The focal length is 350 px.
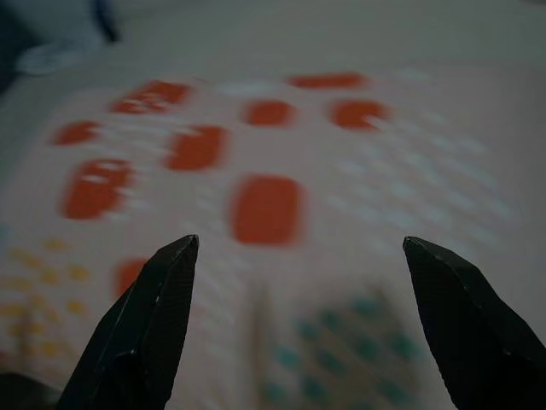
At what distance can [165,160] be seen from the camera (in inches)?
12.23

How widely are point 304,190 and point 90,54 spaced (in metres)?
0.89

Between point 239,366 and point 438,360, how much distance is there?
0.548 ft

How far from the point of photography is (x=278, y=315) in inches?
9.08

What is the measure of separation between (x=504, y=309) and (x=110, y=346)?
0.08m

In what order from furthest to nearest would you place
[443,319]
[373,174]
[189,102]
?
[189,102] → [373,174] → [443,319]

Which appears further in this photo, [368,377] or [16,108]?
[16,108]

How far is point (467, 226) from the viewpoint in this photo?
229mm

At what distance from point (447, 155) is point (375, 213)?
7.2 cm

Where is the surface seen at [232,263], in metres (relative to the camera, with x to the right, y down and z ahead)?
(-0.031, 0.044, 0.252)

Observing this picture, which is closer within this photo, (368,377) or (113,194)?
(368,377)

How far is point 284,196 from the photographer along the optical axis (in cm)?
26.6

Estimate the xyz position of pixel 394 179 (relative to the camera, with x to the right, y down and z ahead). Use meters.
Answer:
(0.087, -0.016, 0.255)

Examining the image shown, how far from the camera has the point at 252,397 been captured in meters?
0.22

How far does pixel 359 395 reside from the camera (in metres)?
0.20

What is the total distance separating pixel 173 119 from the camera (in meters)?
0.34

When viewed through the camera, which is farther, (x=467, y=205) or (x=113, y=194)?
(x=113, y=194)

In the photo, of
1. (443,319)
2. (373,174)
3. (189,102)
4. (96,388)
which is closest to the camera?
(96,388)

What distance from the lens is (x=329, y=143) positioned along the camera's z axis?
28.4 cm

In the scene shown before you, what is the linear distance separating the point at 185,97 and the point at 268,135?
0.12 m

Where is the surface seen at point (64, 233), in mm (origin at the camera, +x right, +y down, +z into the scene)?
(-181, 27, 297)

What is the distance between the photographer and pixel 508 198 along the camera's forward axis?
23.5 centimetres

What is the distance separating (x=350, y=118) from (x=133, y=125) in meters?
0.21
